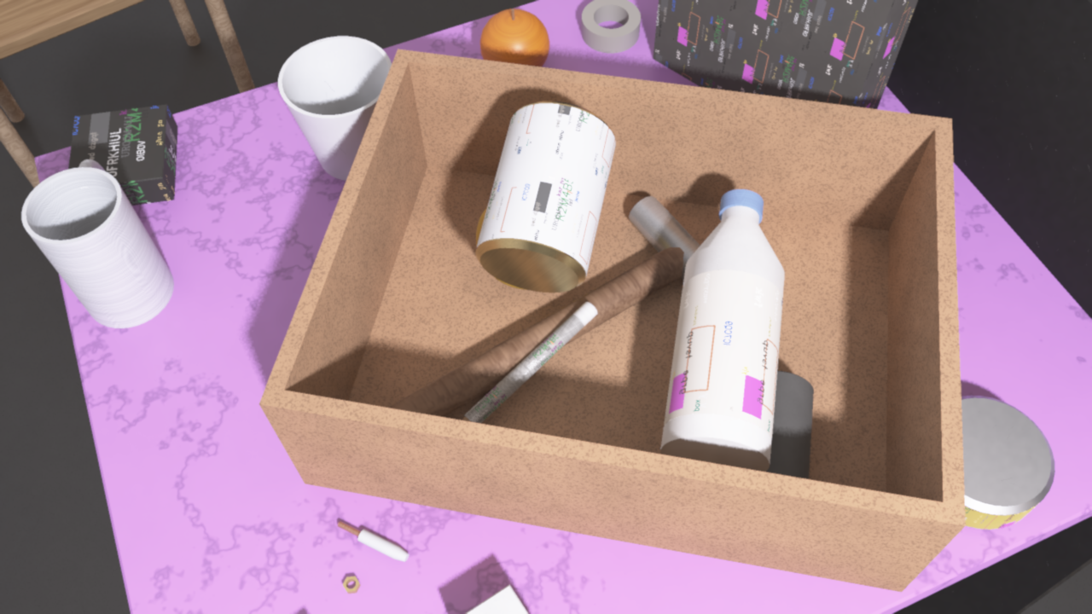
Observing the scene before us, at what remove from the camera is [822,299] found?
74.9 centimetres

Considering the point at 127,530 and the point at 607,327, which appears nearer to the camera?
the point at 127,530

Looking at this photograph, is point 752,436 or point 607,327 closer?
point 752,436

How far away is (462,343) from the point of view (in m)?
0.73

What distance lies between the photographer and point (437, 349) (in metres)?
0.73

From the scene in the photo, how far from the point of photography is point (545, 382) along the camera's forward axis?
71.4 cm

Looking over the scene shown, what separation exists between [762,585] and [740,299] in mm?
184

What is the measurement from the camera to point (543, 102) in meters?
0.65

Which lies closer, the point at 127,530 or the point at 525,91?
the point at 127,530

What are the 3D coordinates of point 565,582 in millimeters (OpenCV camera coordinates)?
(12, 178, 639)

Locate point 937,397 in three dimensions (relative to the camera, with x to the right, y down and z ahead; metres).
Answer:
(0.229, 0.053, 0.580)

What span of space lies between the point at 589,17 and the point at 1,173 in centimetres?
148.6

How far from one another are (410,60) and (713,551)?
407 millimetres

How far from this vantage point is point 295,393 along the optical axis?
581 mm

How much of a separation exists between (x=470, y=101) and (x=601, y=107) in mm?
100

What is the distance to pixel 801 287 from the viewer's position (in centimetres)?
75.5

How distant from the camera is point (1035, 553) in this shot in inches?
35.94

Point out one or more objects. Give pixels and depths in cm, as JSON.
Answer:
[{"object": "can", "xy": [1002, 463], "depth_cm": 64.0}]
